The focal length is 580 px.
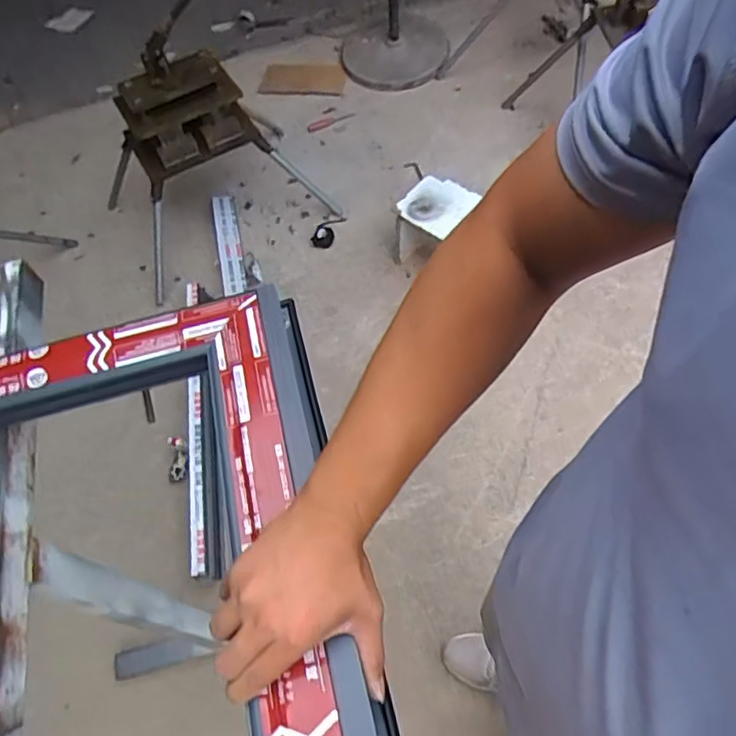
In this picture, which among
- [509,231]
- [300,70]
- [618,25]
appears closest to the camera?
[509,231]

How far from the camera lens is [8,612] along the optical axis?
57.5cm

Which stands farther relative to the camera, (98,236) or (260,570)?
(98,236)

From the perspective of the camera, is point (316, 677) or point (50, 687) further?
point (50, 687)

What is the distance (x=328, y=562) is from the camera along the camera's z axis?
394 mm

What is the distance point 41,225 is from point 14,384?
5.825ft

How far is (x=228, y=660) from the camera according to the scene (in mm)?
394

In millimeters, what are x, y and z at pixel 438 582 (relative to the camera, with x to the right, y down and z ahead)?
(165, 508, 1347)

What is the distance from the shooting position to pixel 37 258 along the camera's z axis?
5.767 feet

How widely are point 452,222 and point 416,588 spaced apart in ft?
3.240

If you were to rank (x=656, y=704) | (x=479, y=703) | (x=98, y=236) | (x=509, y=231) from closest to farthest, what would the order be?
(x=656, y=704) → (x=509, y=231) → (x=479, y=703) → (x=98, y=236)

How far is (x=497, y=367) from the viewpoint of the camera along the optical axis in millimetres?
421

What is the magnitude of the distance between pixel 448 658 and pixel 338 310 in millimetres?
1002

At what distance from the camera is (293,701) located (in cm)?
39.0

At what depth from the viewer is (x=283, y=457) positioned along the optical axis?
51.5 cm

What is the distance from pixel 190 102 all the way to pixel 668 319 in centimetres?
163.4

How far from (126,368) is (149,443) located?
3.471ft

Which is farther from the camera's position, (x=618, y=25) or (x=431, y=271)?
(x=618, y=25)

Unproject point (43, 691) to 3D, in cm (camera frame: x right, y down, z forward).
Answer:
(-72.6, 72.5, 123.2)

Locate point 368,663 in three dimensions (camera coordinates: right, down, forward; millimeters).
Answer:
(0, 215, 410)

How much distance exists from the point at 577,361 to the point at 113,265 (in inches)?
58.03

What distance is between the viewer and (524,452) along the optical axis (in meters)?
1.498

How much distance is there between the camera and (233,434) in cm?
53.7
